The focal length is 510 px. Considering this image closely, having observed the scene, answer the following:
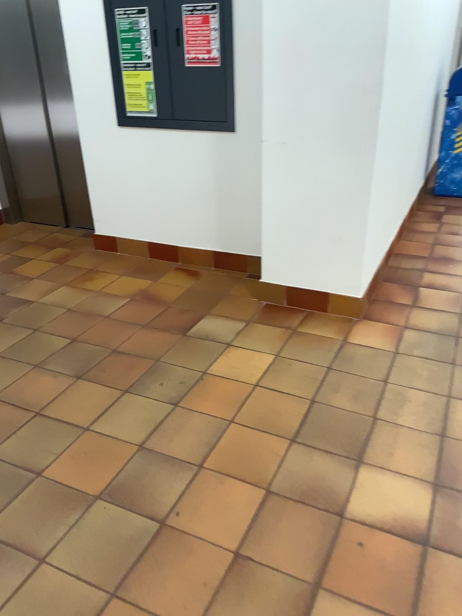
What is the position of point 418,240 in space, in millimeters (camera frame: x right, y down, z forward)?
(1350, -434, 3660)

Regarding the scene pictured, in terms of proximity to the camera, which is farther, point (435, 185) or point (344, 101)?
point (435, 185)

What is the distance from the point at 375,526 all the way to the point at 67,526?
3.08ft

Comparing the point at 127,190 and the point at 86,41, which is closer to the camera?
the point at 86,41

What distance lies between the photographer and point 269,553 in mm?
1479

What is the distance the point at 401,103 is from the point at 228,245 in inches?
50.7

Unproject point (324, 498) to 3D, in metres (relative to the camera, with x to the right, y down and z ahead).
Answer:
(0.31, 0.63, 1.65)

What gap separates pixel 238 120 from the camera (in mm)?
2869

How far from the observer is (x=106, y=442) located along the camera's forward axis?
74.4 inches

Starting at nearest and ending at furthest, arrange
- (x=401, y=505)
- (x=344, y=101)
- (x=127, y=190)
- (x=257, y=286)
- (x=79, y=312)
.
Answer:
(x=401, y=505) → (x=344, y=101) → (x=79, y=312) → (x=257, y=286) → (x=127, y=190)

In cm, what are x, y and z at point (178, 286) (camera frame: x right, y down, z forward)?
(-31, -9, 309)

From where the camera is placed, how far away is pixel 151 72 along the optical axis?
2941 mm

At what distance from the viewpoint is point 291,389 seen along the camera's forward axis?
215 centimetres

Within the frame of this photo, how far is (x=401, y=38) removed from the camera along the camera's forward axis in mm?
2332

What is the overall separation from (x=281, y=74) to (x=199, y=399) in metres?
1.49

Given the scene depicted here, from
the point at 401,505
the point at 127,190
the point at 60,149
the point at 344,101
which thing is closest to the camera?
the point at 401,505

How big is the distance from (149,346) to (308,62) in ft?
4.88

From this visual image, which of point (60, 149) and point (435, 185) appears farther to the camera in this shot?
point (435, 185)

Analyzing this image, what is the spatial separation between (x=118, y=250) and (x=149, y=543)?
7.91 feet

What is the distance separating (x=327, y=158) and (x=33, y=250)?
7.65 ft

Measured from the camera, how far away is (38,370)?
2322 mm

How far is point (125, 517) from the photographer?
1595 millimetres

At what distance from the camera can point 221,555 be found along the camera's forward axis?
1.47 meters
